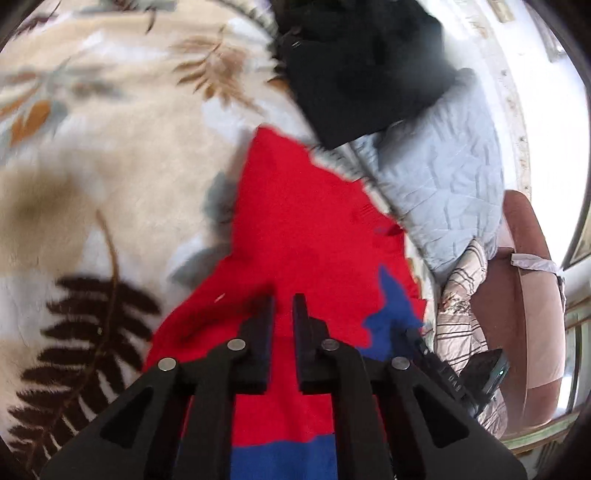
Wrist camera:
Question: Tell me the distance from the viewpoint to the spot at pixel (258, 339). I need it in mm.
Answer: 82

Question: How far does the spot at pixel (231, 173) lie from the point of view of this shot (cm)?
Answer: 16.9

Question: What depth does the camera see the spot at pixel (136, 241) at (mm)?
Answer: 106

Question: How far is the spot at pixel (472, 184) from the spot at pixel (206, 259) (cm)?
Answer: 53.8

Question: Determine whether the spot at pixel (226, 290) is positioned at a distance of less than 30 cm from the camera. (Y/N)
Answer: Y

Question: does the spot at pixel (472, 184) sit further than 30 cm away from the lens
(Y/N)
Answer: Y

